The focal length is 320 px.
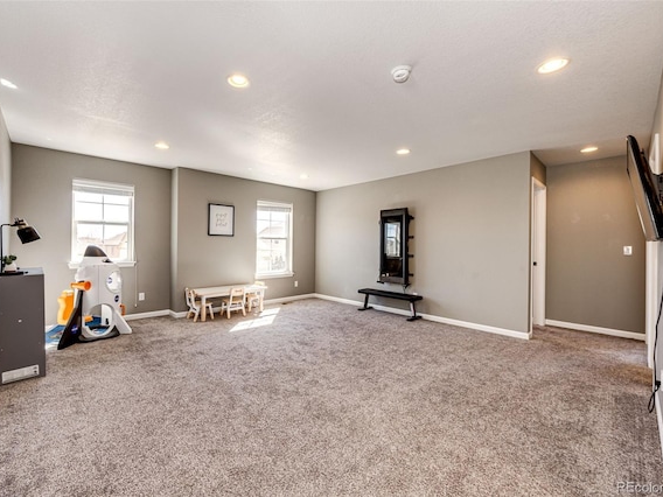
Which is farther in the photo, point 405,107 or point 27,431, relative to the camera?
point 405,107

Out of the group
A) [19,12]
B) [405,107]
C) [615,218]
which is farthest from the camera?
[615,218]

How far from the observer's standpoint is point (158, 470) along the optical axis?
168 centimetres

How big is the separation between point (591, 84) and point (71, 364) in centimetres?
522

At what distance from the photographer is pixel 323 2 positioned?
1.71 meters

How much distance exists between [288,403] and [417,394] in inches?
40.9

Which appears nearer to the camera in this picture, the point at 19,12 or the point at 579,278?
the point at 19,12

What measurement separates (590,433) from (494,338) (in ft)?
7.10

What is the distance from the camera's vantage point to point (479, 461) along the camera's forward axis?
1853 mm

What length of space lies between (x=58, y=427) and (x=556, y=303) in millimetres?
6003

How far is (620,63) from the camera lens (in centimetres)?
231

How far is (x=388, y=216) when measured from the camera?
5.77 meters

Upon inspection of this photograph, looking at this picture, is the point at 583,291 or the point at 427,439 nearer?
the point at 427,439

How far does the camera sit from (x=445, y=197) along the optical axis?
517 centimetres

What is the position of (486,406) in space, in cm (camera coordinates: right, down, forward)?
(116, 119, 248)

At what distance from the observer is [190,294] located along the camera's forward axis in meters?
5.05

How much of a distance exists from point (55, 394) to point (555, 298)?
6.16 m

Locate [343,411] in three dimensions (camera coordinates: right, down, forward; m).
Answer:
(0.08, 1.18, 2.36)

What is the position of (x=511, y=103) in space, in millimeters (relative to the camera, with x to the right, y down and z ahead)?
(1581, -1281, 2918)

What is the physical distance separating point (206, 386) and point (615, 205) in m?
5.56

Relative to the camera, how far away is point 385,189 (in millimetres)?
6015

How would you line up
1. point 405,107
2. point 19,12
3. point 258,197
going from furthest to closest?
point 258,197 → point 405,107 → point 19,12

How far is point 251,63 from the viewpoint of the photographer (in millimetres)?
2249
